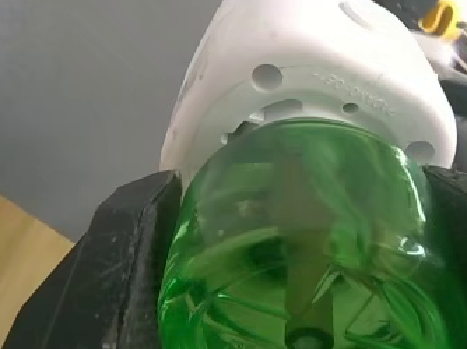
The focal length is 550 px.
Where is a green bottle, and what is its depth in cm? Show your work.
Pixel: (313, 307)
Edges: (160, 315), (446, 238)
Span in the image = √((446 - 160)² + (315 - 238)²) = 296 px
Physical span ≈ 4.3 cm
Depth = focal length · physical span / span in the image = 550 · 4.3 / 296 = 8.0 cm
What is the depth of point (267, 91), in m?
0.100
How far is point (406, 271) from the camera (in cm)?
7.4
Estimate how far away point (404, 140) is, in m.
0.104
